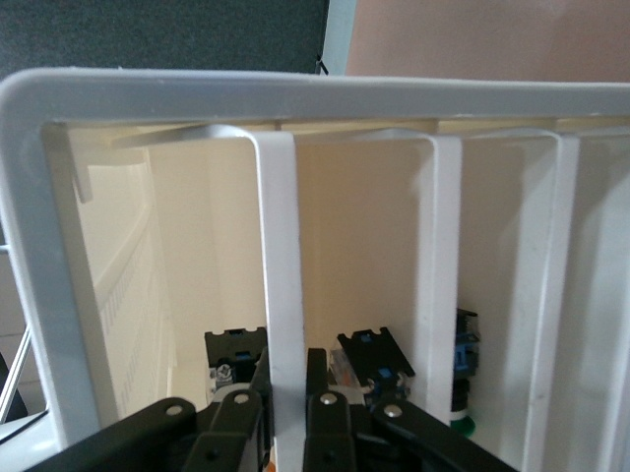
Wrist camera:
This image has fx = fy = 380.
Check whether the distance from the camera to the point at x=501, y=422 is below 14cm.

nope

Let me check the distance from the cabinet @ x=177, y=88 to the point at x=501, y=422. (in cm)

23.0cm

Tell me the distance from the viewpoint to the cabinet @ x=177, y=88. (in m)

0.100m

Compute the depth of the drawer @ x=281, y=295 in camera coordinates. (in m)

0.119m

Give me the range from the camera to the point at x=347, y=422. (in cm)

10.7cm

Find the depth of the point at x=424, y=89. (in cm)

12.2cm

